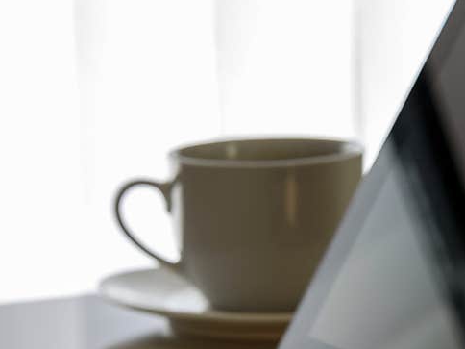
> distance from the white saucer at (187,306) to the coffee cup at (253,215) in cm?
Roughly 5.3 cm.
> How broad is the coffee cup in cm?
Around 7.9 cm across.
> How far away does the white saucer sit from the point where this was shot in cm?
75.9 cm from the camera.
> What is the depth value of the cup handle at (124,226) in cm?
The cup handle at (124,226) sits about 79.2 cm away.
> Planning a pinch grasp: is the cup handle at (124,226) narrower than the 5 cm finger gap?
yes
> The coffee cup — depth in cm?
I'd estimate 74.0 cm.
